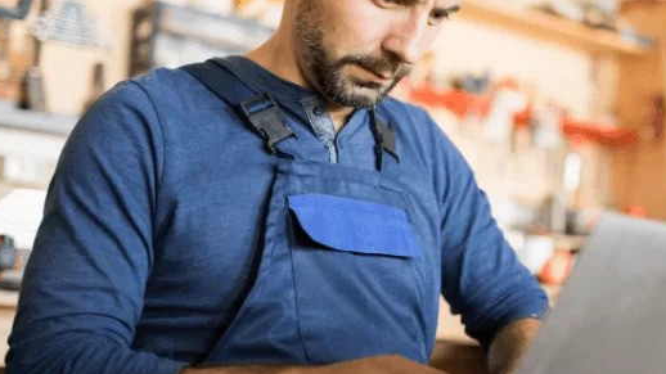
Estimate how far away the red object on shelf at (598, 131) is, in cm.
350.2
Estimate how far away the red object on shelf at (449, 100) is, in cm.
304.9
